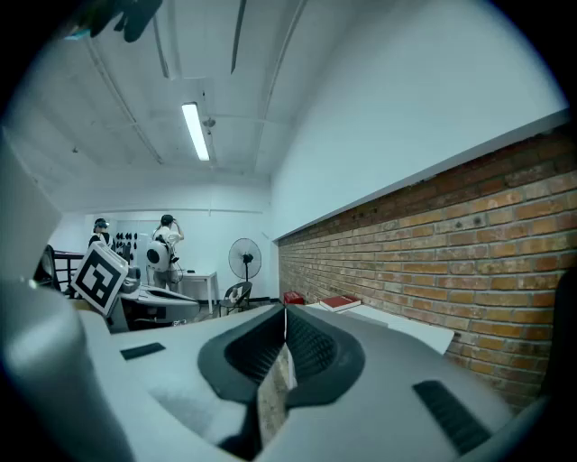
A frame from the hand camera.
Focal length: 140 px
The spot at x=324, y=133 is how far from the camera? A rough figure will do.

1.0 meters

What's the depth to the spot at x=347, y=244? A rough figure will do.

1.0 meters

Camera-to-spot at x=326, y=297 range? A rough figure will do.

1.2 meters

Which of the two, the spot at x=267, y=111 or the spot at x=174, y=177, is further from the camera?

the spot at x=174, y=177

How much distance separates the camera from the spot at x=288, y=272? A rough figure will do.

2.2 meters

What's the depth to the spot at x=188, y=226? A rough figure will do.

2.5 meters

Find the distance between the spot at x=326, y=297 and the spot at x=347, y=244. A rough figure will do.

0.6 meters

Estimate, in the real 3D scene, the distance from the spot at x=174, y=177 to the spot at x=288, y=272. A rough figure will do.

3.4 meters

